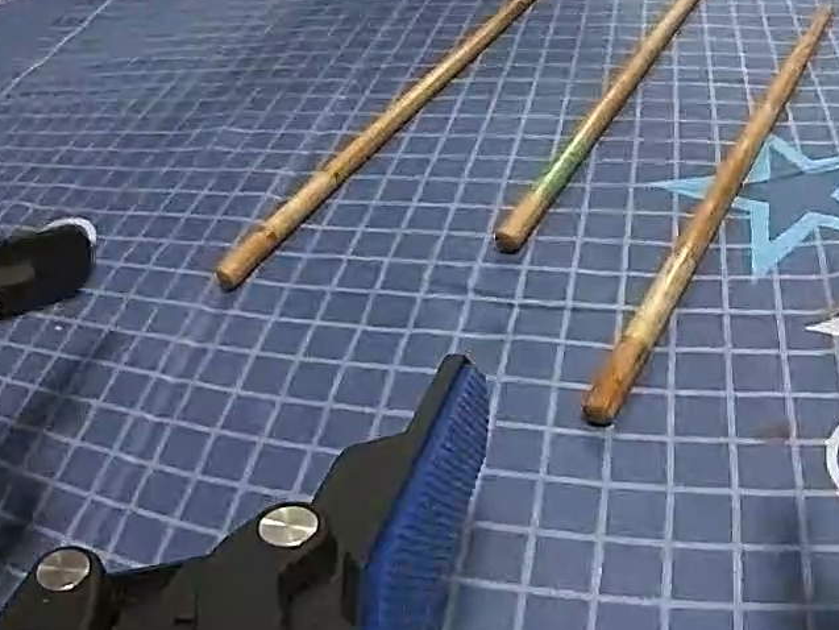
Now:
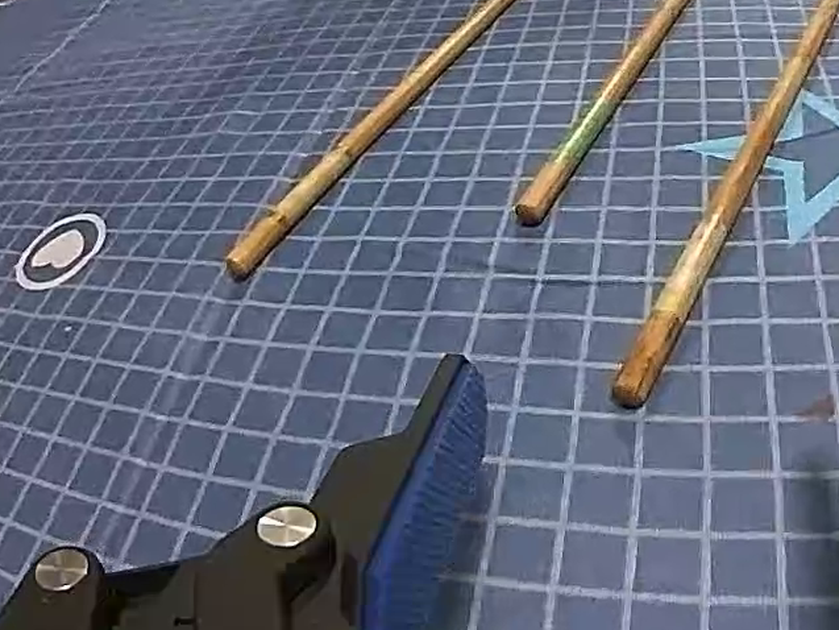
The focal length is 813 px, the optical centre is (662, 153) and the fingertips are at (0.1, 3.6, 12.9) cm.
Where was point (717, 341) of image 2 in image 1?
[682, 367]
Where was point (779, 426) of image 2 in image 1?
[738, 447]
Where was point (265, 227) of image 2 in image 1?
[254, 241]
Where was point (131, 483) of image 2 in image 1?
[119, 479]
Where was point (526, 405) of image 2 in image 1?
[501, 419]
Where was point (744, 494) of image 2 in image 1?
[704, 508]
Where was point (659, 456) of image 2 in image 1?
[625, 471]
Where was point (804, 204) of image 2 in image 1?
[768, 243]
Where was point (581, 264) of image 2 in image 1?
[556, 290]
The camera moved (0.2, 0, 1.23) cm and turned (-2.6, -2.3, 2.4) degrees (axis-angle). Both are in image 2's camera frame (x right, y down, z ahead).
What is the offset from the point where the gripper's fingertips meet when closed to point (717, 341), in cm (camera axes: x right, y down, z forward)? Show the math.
Same point in image 1: (682, 367)
Lens distortion: too large to triangulate
Estimated depth ≈ 16.8 cm
Right of the camera = (x − centre x) × depth / focal length = (717 − 662) × 16.8 / 813 = 1.1 cm
Down from the camera = (y − centre y) × depth / focal length = (341 − 153) × 16.8 / 813 = 3.9 cm
From the fingertips = (right, down, depth) − fingertips = (1.1, 3.9, 16.8) − (0.1, 3.6, 12.9) = (1.0, 0.3, 3.9) cm
Would the fingertips close on that exact spot? no
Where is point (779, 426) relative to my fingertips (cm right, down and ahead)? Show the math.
Same point in image 1: (738, 447)
Lens distortion: too large to triangulate
Estimated depth ≈ 14.9 cm
Right of the camera ≈ 2.2 cm
Down from the camera ≈ 5.2 cm
From the fingertips = (right, down, depth) − fingertips = (2.2, 5.2, 14.9) − (0.1, 3.6, 12.9) = (2.1, 1.6, 2.0) cm
Would the fingertips close on that exact spot? no
